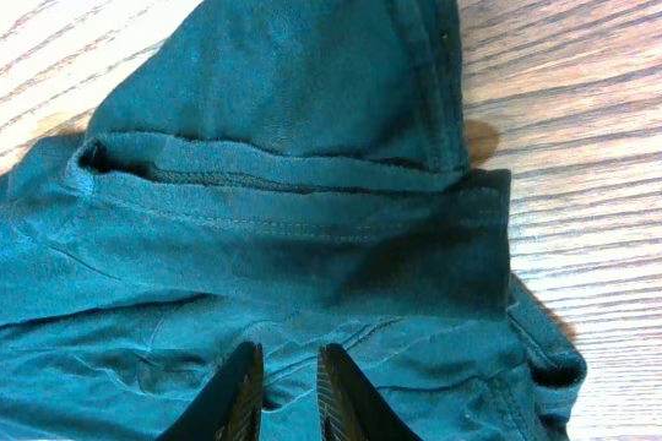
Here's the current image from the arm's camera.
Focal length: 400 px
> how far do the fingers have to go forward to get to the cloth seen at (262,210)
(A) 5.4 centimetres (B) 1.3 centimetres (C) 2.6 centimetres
A
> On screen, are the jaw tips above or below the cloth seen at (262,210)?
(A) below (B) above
A
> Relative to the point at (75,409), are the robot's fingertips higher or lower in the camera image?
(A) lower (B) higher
B
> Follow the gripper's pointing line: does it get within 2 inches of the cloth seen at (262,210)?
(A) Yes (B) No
A
